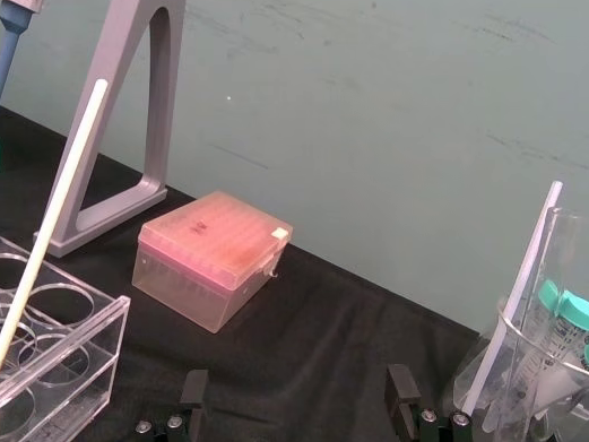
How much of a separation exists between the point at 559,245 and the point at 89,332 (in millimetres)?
267

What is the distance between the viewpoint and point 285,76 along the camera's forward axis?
720mm

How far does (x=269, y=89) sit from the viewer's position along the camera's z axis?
0.73 m

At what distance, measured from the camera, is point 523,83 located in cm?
63.6

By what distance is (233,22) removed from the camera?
71.3 cm

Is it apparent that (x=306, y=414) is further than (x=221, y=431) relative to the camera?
Yes

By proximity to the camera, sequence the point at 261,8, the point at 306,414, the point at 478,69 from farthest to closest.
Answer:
the point at 261,8
the point at 478,69
the point at 306,414

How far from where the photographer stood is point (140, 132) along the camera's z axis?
818mm

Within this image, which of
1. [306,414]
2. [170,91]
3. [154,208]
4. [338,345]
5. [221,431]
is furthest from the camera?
[154,208]

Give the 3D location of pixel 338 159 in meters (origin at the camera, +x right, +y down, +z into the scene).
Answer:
(0.072, -0.101, 0.741)

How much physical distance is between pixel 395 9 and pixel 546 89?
23.9 centimetres

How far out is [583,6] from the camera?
23.29 inches

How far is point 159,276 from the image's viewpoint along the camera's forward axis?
12.84 inches

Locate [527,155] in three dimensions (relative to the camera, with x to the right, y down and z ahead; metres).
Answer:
(0.339, -0.096, 0.665)

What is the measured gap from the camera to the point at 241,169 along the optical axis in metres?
0.80

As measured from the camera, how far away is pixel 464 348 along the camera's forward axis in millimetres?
428

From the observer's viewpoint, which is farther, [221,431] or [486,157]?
[486,157]

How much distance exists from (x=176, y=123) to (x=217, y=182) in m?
0.13

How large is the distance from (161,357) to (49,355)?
0.380 feet

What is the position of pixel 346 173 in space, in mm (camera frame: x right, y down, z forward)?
(85, -79, 745)

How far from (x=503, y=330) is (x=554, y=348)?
31 mm

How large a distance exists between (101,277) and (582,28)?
659mm

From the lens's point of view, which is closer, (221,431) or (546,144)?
(221,431)
